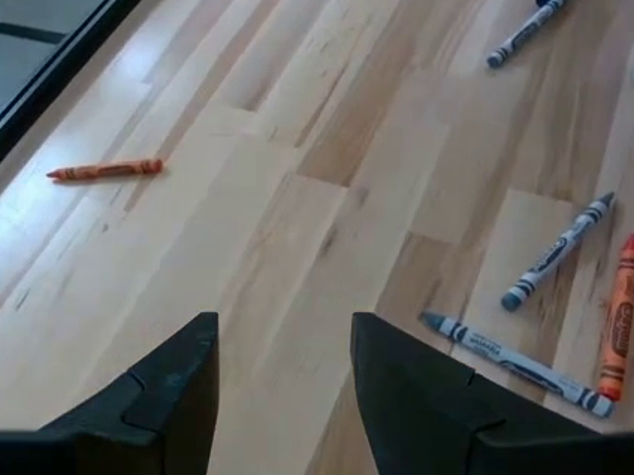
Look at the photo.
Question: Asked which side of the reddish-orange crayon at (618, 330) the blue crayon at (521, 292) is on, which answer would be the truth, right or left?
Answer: left

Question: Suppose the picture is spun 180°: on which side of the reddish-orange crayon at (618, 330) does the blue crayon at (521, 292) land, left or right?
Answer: right

